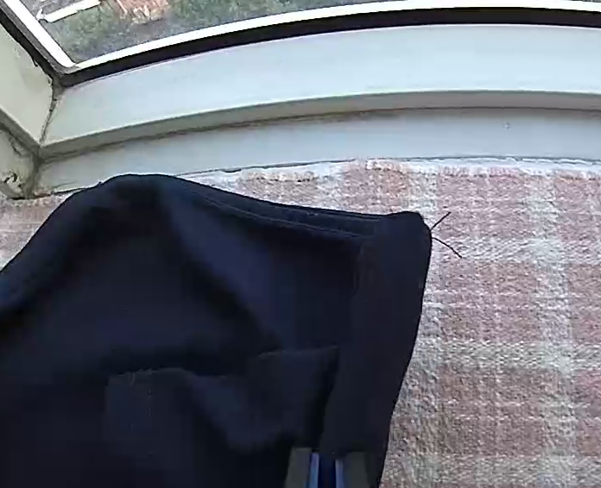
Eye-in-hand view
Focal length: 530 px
[INFO] farther from camera (the point at (89, 176) vs the point at (167, 328)): The point at (89, 176).
[INFO] farther from camera (the point at (279, 90) vs the point at (71, 453)): The point at (279, 90).
[INFO] farther from camera (the point at (119, 171) vs the point at (50, 382)): The point at (119, 171).
[INFO] the point at (144, 91) camera distance: 253mm.
